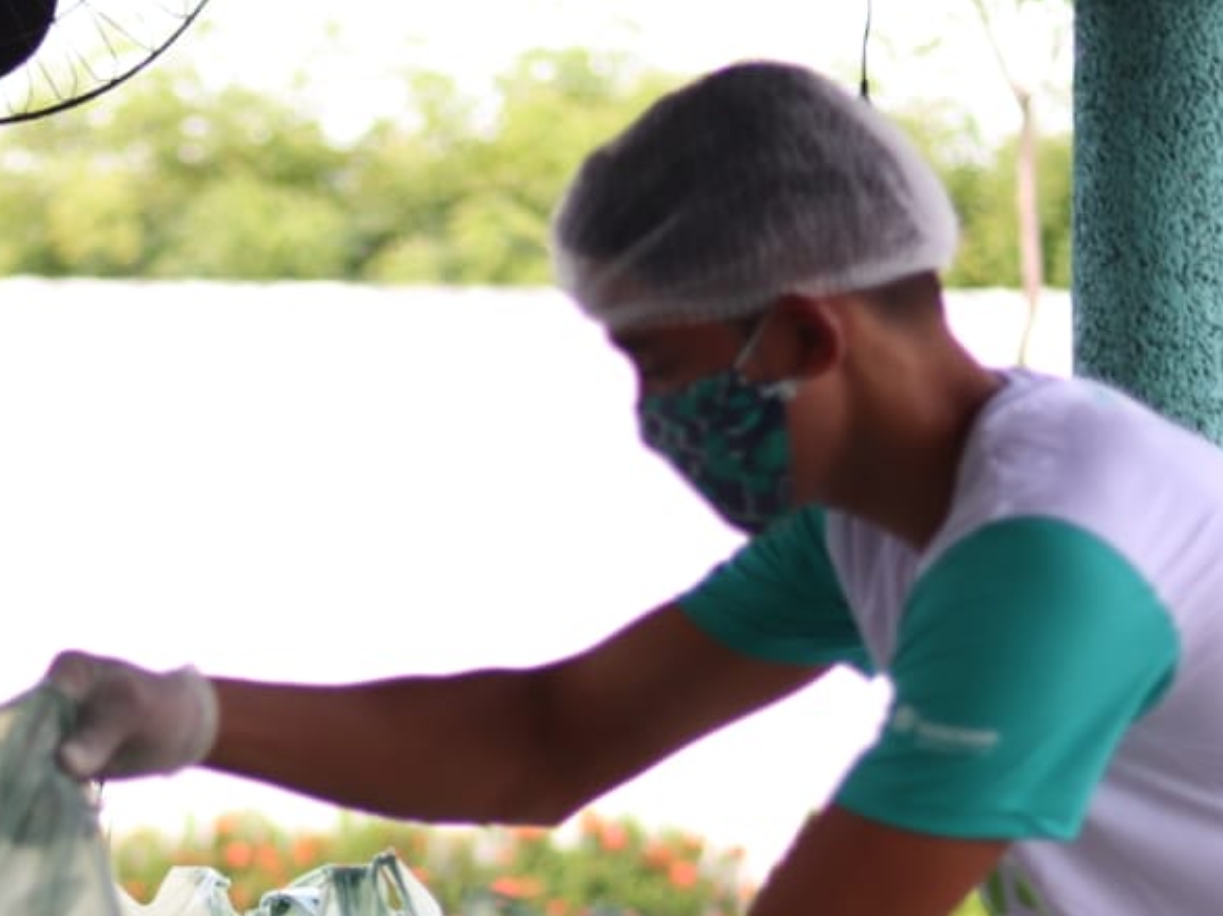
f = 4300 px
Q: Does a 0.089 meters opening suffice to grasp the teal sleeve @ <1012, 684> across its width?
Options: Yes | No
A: No
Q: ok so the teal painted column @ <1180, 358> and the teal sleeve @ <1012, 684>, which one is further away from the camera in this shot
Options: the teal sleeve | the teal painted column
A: the teal painted column
